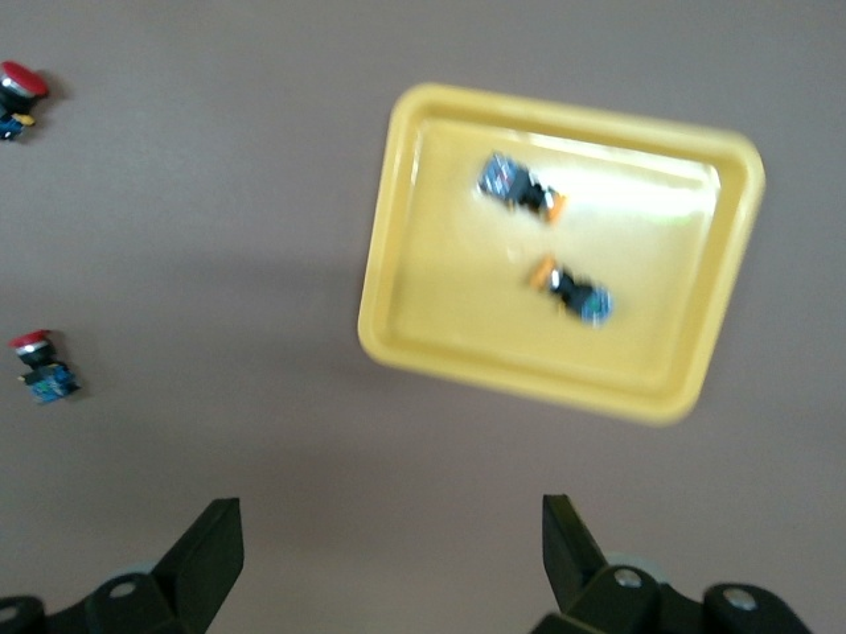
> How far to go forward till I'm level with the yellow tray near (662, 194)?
around 0.325 meters
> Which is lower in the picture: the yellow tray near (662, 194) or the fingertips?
the fingertips
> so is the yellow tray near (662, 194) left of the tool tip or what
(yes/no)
no
